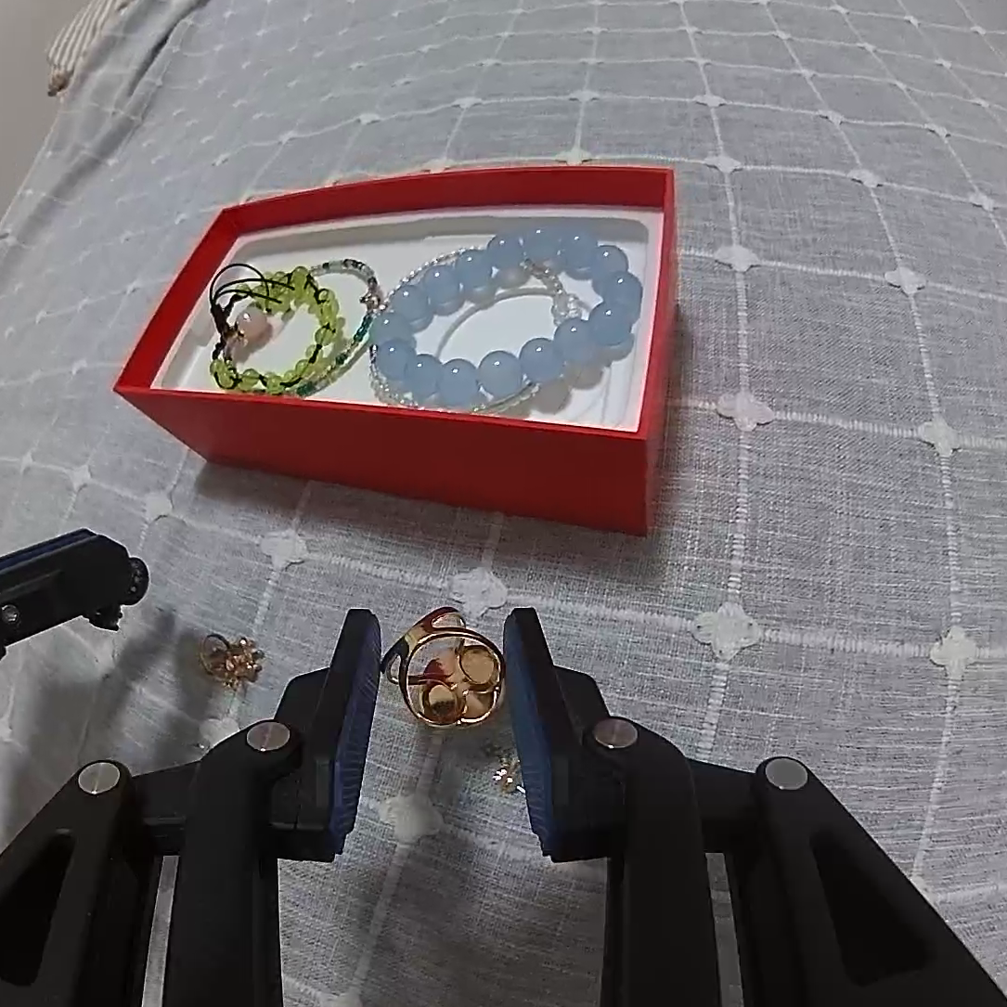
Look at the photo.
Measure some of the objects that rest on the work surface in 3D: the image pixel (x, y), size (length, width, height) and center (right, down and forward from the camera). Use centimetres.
red box: [606, 478]; [18.8, 10.2, 5.4]; [-3.9, -5.7, 18.4] cm

